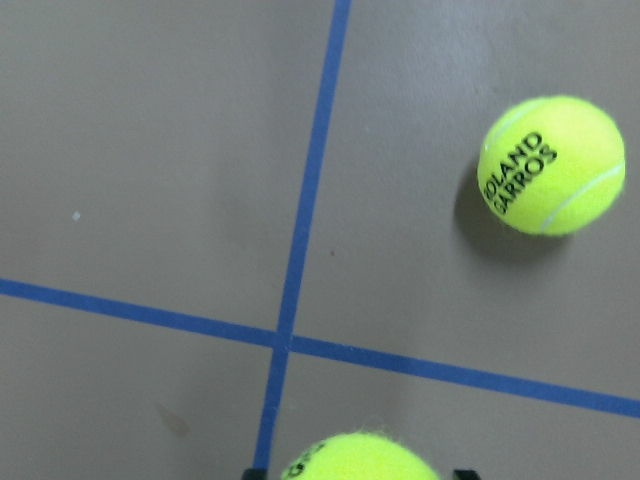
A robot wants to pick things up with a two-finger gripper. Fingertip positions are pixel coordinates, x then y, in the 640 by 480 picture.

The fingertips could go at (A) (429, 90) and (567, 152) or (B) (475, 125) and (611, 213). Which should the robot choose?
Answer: B

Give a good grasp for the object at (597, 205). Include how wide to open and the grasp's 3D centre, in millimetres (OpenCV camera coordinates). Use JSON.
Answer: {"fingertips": [[497, 104], [589, 235]], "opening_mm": 90, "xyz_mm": [126, -39, 261]}

